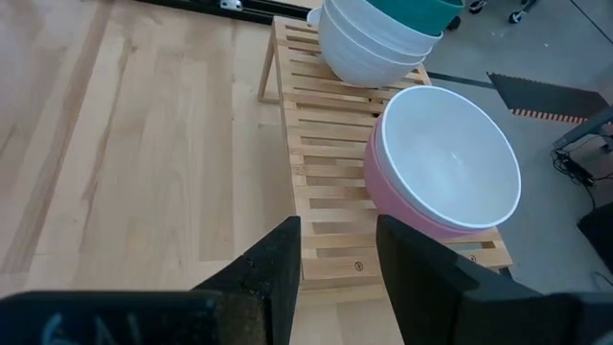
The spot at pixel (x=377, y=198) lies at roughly 12 inches from the camera.
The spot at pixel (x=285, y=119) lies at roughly 15 inches from the camera.
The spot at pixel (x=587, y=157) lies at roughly 90 inches from the camera.
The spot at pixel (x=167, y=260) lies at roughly 16 inches from the camera.
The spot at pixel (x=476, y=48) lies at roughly 112 inches from the camera.
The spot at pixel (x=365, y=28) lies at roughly 13 inches from the camera.
